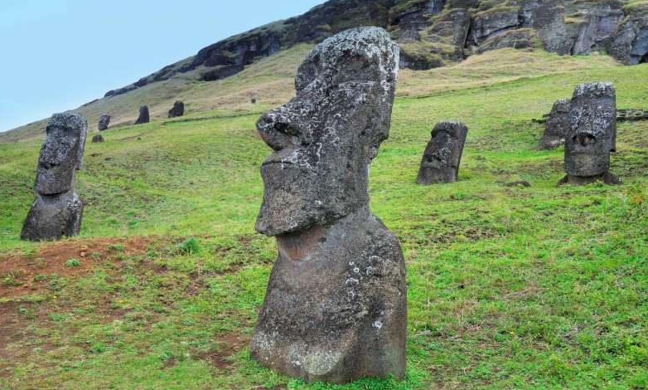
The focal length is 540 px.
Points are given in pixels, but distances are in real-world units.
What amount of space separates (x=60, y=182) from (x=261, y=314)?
10967 millimetres

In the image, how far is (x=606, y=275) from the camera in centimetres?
840

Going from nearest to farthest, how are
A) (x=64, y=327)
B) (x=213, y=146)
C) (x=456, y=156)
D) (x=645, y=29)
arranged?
1. (x=64, y=327)
2. (x=456, y=156)
3. (x=213, y=146)
4. (x=645, y=29)

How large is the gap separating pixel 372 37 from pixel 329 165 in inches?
61.5

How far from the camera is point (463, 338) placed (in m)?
7.39

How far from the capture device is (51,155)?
1497 cm

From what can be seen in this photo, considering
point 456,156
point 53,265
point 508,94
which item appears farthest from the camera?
point 508,94

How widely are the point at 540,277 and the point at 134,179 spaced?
19602 millimetres

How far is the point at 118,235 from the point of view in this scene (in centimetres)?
1564

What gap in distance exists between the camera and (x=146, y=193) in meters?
22.0

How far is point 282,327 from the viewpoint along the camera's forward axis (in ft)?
20.0

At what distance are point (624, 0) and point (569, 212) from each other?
78.3 meters

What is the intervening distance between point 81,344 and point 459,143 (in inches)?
630

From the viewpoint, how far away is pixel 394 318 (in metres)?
6.02

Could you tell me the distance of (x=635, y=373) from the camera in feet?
18.7

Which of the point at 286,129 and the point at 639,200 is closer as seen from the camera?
the point at 286,129

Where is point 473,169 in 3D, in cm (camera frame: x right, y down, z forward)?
(601, -102, 2171)

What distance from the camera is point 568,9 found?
259 ft

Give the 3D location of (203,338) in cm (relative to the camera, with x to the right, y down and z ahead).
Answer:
(-162, 193, 726)

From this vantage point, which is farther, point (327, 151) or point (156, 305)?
point (156, 305)

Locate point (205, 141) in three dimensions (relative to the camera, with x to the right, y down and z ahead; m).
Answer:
(-6.76, -3.04, 30.74)

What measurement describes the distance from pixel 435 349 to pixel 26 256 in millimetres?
8129
